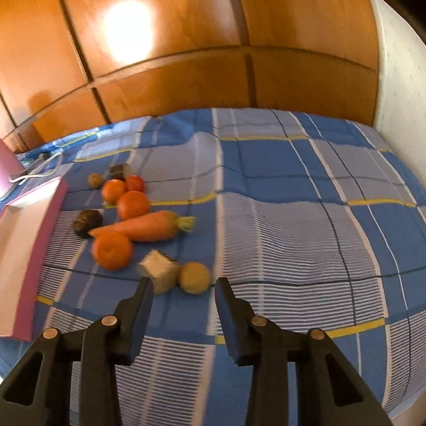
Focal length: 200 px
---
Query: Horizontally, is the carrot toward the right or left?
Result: Left
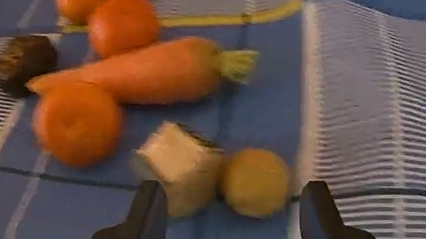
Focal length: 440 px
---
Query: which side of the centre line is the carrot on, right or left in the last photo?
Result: Left
